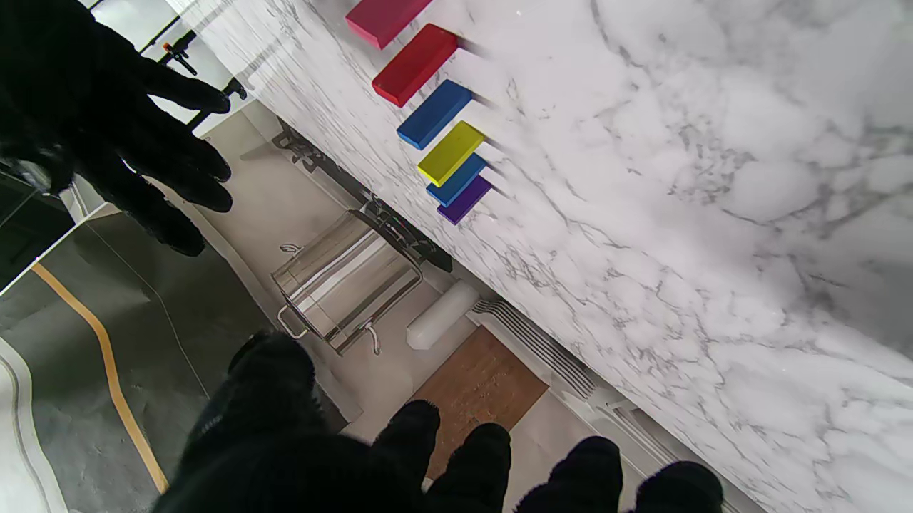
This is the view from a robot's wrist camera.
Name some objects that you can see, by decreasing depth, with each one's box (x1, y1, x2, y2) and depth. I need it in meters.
1. stainless steel pot: [272, 211, 422, 354]; 0.833 m
2. white paper roll: [406, 280, 480, 350]; 0.764 m
3. brown wooden board: [412, 326, 548, 479]; 0.710 m
4. white dish rack: [466, 299, 765, 513]; 0.591 m
5. purple block: [437, 176, 491, 225]; 0.304 m
6. blue block: [426, 153, 487, 208]; 0.283 m
7. yellow block: [417, 121, 485, 187]; 0.254 m
8. blue block: [397, 80, 472, 150]; 0.226 m
9. red block: [372, 24, 459, 108]; 0.195 m

